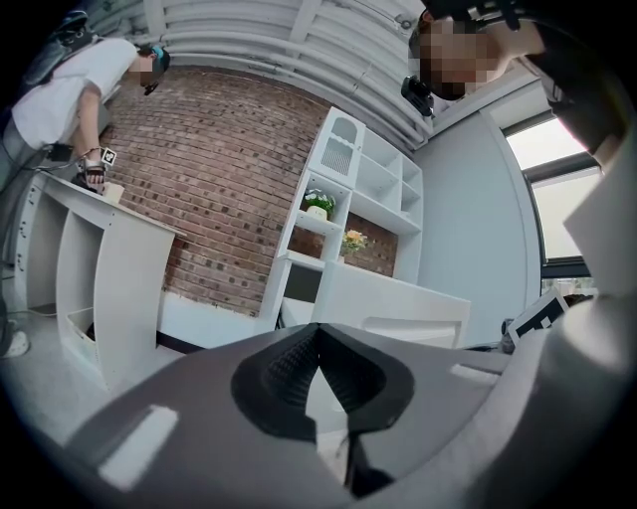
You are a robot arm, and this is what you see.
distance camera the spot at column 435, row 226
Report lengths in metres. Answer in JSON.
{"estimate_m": 1.273}

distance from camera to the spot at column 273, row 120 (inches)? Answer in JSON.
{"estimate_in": 39.5}

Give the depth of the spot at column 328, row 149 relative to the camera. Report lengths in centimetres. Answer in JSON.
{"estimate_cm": 80.6}

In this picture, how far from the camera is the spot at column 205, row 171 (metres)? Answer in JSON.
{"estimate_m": 0.808}

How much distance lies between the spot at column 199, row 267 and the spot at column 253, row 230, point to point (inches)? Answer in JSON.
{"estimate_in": 16.5}

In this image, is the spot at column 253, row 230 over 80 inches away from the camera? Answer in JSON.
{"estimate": false}

